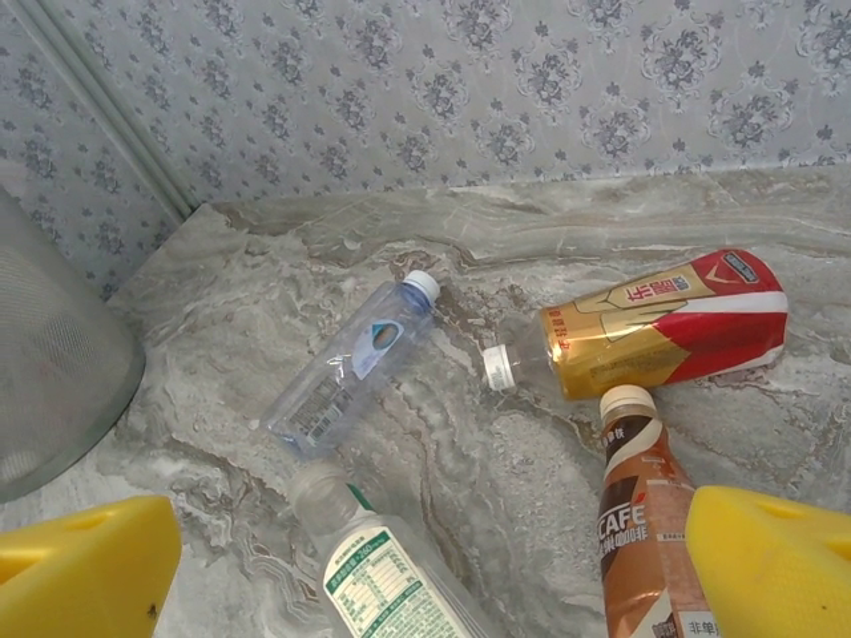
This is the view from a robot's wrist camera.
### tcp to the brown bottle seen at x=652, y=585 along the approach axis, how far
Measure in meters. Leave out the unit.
0.081

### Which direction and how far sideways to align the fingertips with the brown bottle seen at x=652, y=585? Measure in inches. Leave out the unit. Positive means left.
-3.8

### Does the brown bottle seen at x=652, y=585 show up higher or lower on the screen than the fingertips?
lower

